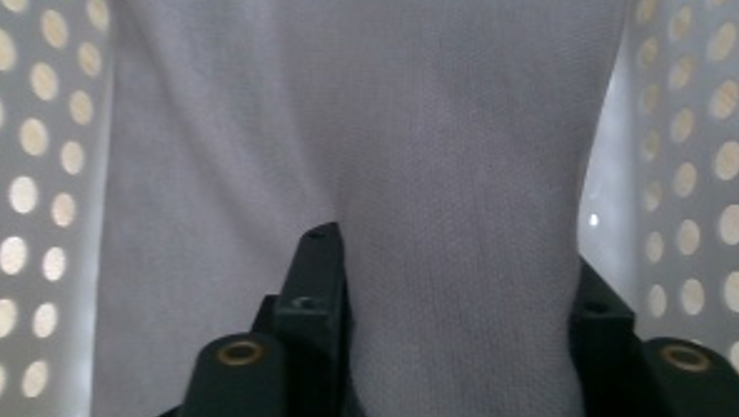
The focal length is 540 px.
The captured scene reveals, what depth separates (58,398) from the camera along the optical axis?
0.152 meters

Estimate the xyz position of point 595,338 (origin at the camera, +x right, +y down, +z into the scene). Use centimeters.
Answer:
(3.0, 1.8, 7.2)

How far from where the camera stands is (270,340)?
0.234ft

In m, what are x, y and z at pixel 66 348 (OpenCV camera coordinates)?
(-0.088, 0.041, 0.156)

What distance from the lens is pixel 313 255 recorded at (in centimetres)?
9.1

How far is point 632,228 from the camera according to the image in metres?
0.158

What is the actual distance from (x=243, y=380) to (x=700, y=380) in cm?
5.4

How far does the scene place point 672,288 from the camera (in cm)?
14.4

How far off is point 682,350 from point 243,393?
0.055 metres

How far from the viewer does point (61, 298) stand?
6.12 inches

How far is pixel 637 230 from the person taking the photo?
158 mm

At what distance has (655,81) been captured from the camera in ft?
0.518

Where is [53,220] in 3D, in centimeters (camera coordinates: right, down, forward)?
(-9.0, 0.4, 15.4)

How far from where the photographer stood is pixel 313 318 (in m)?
0.074
